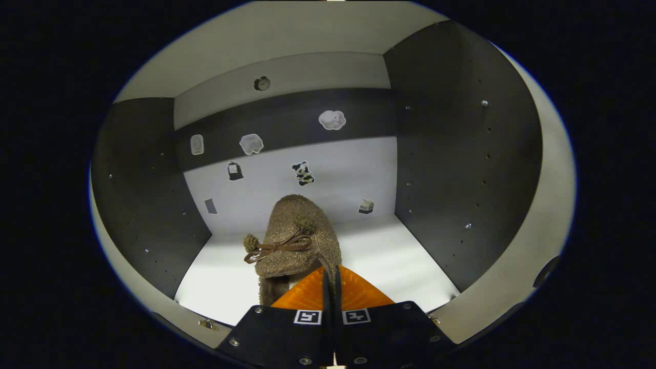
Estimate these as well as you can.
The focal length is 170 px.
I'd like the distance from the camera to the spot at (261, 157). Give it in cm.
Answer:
Somewhere near 30.2 cm.
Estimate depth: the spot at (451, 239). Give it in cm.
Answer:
Its depth is about 17.5 cm.
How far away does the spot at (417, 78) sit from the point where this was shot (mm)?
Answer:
Around 166 mm.
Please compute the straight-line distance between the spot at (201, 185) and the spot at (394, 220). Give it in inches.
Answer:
Roughly 18.8 in.
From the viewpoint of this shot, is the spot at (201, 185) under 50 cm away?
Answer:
Yes.
